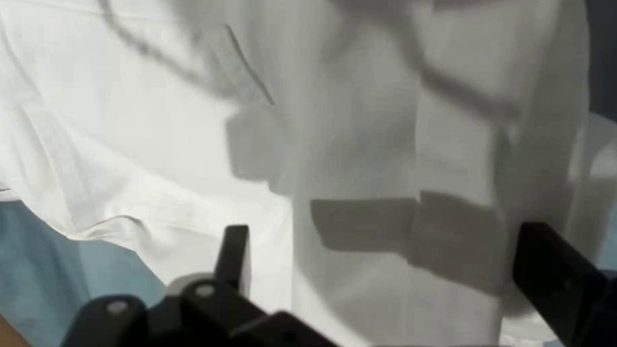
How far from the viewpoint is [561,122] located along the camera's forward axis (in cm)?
14.8

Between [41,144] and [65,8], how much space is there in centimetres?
8.5

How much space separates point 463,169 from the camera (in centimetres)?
15.0

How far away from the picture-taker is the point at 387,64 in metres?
0.159

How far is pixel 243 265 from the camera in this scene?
0.130m

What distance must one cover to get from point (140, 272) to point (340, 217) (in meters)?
0.241

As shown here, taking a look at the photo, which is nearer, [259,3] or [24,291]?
[259,3]

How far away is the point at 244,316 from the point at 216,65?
0.121 meters

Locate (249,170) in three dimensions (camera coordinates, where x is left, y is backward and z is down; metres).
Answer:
(0.027, -0.221, -0.001)

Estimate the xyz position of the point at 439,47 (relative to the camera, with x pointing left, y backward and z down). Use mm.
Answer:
(-37, -144, -36)

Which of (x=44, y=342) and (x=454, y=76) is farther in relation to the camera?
(x=44, y=342)

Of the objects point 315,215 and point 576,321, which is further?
point 315,215

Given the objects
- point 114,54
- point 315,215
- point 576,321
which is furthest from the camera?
point 114,54

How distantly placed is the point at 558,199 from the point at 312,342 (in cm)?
10.3

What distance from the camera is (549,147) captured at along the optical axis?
0.492 ft

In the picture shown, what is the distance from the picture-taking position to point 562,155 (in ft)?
0.495

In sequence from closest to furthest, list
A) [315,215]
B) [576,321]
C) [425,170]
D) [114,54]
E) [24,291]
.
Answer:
1. [576,321]
2. [425,170]
3. [315,215]
4. [114,54]
5. [24,291]

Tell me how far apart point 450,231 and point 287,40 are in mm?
85

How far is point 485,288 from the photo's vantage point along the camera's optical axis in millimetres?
159

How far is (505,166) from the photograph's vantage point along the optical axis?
0.148m

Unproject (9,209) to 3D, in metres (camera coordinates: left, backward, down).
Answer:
(0.219, -0.355, 0.026)

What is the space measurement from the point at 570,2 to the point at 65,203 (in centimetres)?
25.2

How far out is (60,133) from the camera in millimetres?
251
